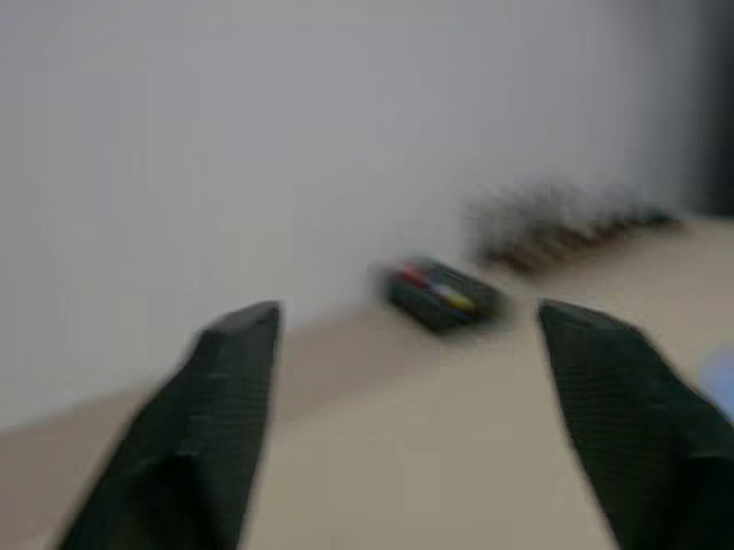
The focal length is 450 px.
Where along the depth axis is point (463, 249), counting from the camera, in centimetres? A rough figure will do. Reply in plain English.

From the viewpoint of this photo, point (463, 249) is 74 centimetres away.

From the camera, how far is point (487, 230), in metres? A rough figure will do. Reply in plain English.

From where the picture was taken, point (487, 230) is about 0.76 metres away.

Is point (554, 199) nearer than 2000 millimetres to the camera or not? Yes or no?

yes

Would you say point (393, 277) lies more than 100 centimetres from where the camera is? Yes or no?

no

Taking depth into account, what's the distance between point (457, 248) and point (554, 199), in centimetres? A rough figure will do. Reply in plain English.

The 3D distance between point (457, 248) and point (554, 199) comes to 24 centimetres.

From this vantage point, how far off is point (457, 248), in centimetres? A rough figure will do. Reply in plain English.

Seen from the camera, point (457, 248) lies at a depth of 73 centimetres.

